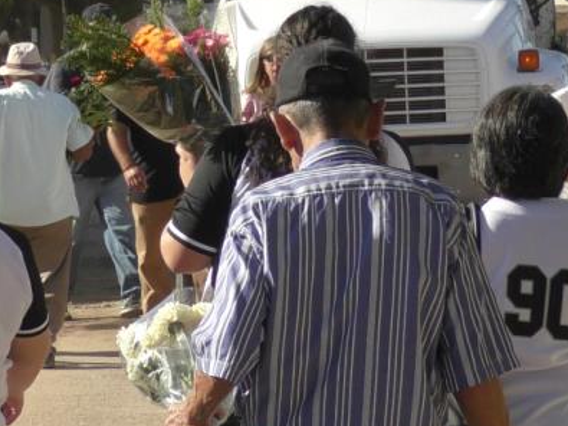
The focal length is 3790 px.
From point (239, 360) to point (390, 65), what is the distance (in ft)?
58.8

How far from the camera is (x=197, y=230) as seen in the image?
31.4 feet

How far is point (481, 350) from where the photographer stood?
7.27m

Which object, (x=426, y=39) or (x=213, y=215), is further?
(x=426, y=39)

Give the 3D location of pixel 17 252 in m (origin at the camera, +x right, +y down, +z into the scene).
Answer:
(-0.63, 0.09, 8.95)

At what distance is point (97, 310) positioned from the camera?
2746cm

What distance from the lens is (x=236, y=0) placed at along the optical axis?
26.6 meters

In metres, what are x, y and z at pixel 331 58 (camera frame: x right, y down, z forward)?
(0.09, -0.29, 7.23)

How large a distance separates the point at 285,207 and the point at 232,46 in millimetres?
17769

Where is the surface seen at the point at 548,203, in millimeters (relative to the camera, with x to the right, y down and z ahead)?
(621, -22, 8911)

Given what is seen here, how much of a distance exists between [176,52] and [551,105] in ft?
18.8

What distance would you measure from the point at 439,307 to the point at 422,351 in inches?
3.8

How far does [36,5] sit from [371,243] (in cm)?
5620

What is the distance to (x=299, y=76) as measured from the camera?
7307 mm

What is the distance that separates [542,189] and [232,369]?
205cm

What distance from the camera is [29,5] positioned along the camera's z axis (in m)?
62.6

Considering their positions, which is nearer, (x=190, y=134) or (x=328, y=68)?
(x=328, y=68)

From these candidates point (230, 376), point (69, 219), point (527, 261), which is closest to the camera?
point (230, 376)

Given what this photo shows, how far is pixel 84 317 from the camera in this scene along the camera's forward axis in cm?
2667

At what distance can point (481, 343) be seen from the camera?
7.27 m

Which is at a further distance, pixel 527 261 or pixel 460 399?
pixel 527 261

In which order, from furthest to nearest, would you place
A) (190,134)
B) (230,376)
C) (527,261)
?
1. (190,134)
2. (527,261)
3. (230,376)

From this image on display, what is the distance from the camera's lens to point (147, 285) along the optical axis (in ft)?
71.7
